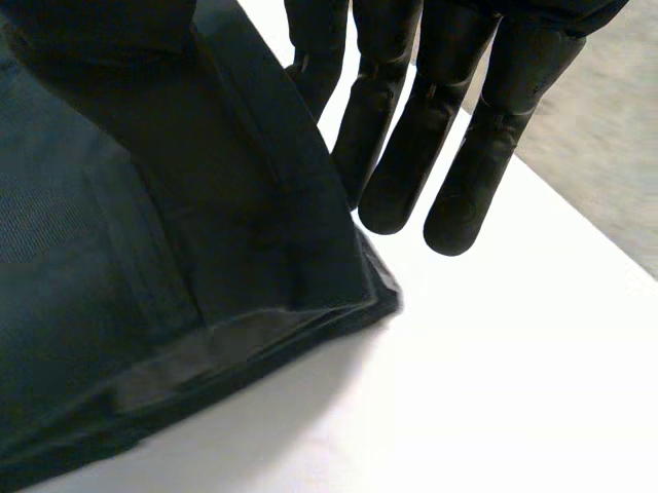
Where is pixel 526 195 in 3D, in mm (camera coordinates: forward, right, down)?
(540, 270, -64)

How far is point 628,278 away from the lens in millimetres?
520

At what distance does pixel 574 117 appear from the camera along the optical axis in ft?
1.786

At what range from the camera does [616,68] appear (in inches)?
19.71

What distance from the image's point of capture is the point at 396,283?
380mm

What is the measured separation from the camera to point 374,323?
1.177ft

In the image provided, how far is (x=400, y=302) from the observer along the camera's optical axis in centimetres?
37.2

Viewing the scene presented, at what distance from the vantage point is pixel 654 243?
533mm

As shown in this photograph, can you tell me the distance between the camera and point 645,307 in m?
0.496

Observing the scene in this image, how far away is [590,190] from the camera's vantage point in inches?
22.03

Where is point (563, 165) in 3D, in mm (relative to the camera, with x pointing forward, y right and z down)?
(570, 338, -110)

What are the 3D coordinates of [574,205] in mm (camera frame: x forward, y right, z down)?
(577, 357, -54)
